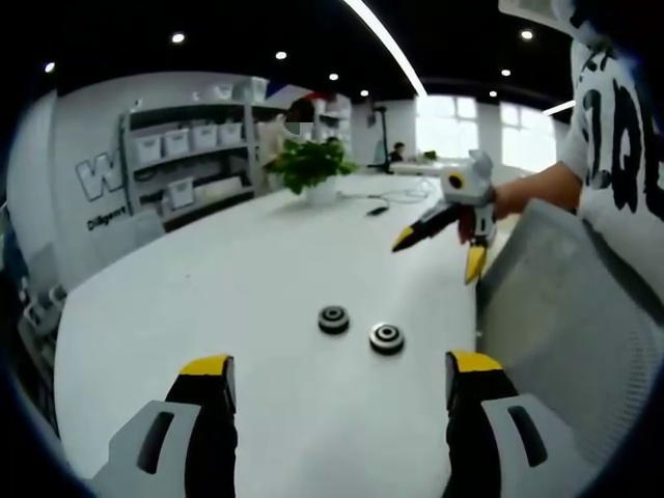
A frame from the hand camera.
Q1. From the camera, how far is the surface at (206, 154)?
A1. About 201.7 cm

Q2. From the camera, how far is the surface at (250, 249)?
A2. About 57.1 cm

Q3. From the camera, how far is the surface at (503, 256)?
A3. About 30.1 cm

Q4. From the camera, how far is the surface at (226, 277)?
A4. About 43.8 cm

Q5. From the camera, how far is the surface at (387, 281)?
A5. About 38.8 cm

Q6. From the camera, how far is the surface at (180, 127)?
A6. About 172.9 cm

